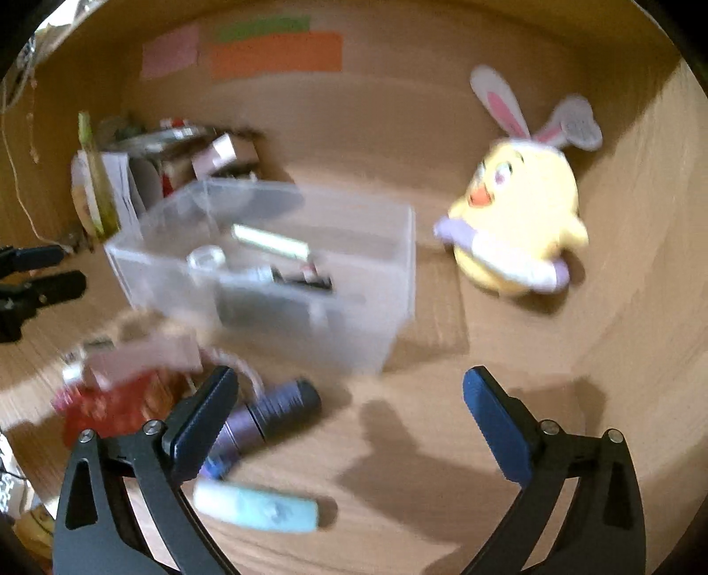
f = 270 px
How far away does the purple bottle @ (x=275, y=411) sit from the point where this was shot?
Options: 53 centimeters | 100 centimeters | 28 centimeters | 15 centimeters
15 centimeters
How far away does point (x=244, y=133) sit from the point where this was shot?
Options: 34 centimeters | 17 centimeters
34 centimeters
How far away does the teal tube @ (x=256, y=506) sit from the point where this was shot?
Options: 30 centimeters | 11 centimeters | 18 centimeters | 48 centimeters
11 centimeters
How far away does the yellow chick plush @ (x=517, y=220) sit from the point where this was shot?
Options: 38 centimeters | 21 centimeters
21 centimeters
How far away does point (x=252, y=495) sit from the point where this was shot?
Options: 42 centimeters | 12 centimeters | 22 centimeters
12 centimeters
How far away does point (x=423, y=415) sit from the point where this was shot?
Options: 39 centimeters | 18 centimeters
18 centimeters
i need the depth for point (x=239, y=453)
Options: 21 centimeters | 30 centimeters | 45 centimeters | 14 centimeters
14 centimeters
